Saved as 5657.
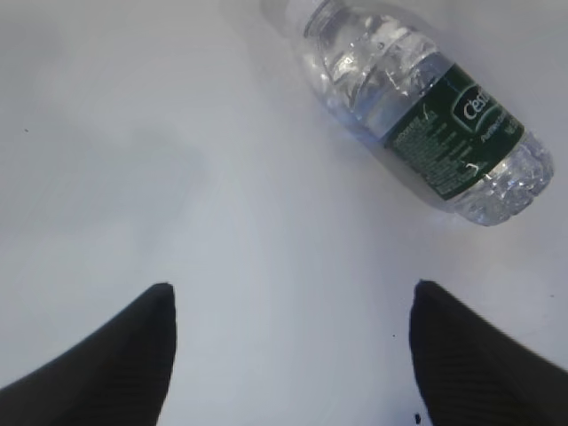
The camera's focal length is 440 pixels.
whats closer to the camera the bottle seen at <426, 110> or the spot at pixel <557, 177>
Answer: the bottle seen at <426, 110>
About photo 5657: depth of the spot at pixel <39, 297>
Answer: ~29.3 centimeters
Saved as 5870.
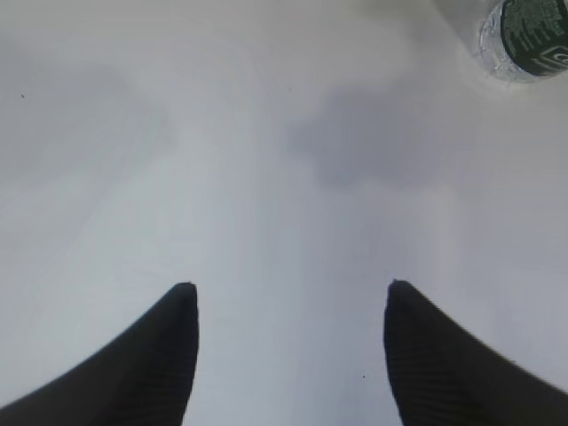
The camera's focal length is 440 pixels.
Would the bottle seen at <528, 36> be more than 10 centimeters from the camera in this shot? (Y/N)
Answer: Y
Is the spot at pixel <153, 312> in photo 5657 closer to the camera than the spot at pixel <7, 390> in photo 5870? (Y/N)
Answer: Y
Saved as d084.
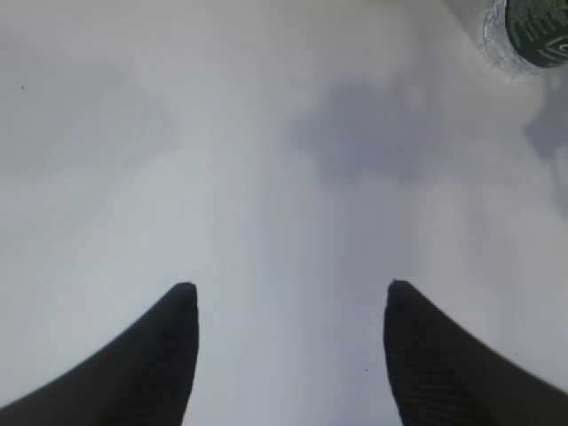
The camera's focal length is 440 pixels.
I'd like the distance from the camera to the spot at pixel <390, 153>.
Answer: ~27.5 centimeters
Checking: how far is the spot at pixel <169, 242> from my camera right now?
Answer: ~26.4 centimeters
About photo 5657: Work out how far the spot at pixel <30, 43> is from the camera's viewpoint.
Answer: ~29.3 centimeters
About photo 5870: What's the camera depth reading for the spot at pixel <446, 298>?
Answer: ~28.5 centimeters
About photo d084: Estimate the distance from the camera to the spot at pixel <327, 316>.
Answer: ~27.6 centimeters
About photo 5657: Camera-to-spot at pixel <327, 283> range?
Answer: ~28.9 centimeters
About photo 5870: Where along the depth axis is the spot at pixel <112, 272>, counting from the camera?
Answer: ~26.2 centimeters
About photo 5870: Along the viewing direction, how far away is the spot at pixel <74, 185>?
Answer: ~25.9 centimeters
